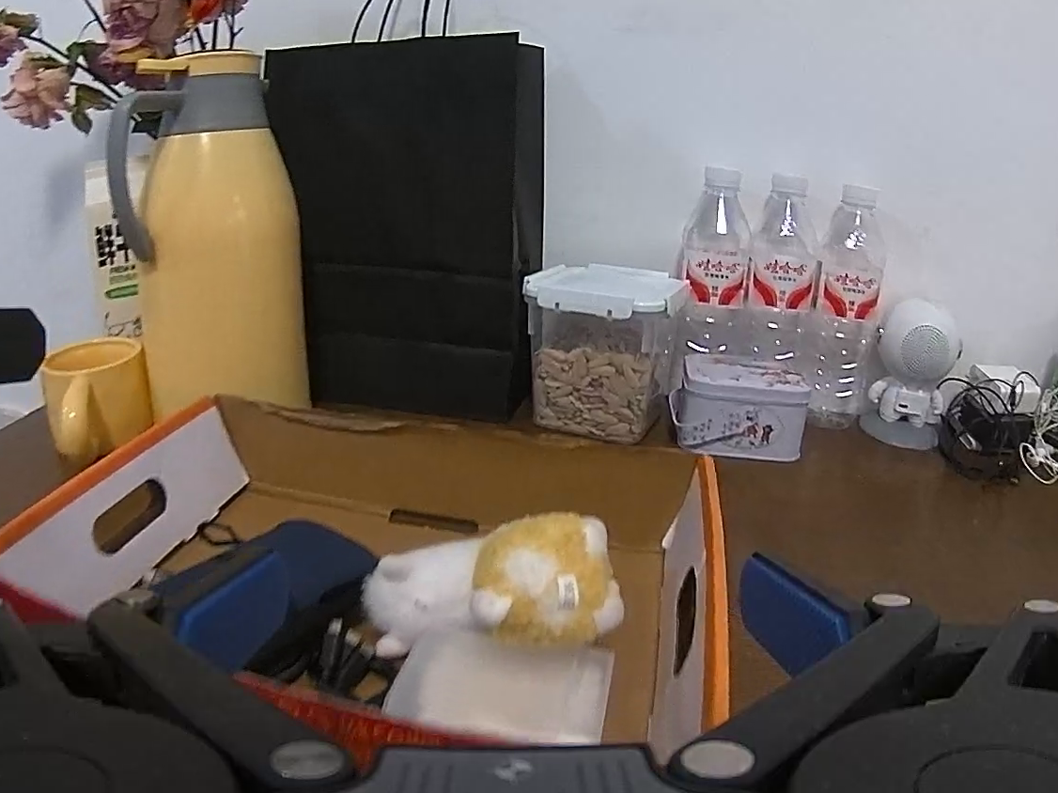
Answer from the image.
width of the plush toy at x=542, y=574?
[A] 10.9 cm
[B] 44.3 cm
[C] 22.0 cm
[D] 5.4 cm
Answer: D
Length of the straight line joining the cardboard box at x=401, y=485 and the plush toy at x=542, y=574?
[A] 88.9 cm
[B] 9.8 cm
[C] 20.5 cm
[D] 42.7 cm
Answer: C
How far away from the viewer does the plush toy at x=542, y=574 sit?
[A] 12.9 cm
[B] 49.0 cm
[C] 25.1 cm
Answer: C
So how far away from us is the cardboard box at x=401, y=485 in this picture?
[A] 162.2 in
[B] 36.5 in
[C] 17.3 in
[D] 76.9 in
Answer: C
